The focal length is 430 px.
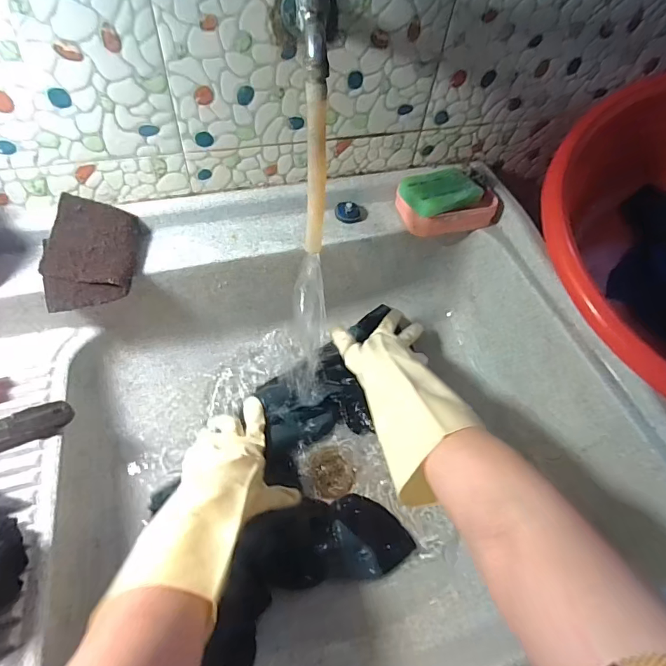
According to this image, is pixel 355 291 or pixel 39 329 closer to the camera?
pixel 39 329

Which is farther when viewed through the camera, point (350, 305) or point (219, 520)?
point (350, 305)

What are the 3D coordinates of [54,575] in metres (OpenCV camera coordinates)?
(-0.236, 0.206, 0.363)

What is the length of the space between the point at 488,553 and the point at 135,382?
18.58 inches

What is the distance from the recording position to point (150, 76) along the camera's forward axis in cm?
41.1

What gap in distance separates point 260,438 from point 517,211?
1.439ft

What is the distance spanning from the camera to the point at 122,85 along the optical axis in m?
0.410

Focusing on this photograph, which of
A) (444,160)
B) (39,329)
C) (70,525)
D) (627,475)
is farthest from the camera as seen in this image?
(444,160)

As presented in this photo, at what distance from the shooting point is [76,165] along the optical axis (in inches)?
18.04

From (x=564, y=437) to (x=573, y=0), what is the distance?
496mm

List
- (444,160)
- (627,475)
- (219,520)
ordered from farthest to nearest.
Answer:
(444,160), (627,475), (219,520)

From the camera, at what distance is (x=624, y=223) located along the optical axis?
64.6cm

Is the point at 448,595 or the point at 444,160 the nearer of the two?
the point at 448,595

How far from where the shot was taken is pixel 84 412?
0.492 meters

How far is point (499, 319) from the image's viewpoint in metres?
0.588

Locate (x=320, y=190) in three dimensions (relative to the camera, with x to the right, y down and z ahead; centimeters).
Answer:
(-1.2, -14.5, 43.5)

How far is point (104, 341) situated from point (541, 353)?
0.551m

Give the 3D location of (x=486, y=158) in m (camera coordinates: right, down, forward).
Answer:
(0.223, -0.254, 0.620)

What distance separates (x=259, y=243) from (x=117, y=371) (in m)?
0.254

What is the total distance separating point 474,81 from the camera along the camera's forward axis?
51.8 cm

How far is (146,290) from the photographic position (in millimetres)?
512

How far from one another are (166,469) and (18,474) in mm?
169

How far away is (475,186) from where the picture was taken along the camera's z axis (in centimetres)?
54.8
